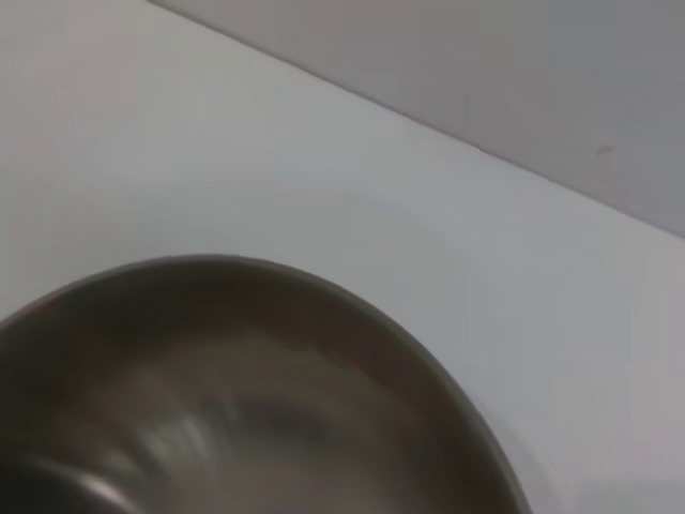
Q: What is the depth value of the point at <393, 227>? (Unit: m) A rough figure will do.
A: 0.39 m
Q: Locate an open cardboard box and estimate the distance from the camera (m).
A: I don't see any open cardboard box in this image.
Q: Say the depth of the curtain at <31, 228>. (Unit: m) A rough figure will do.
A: This image doesn't seem to have a curtain in it.
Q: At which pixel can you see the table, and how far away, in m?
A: <161, 129>, 0.43 m
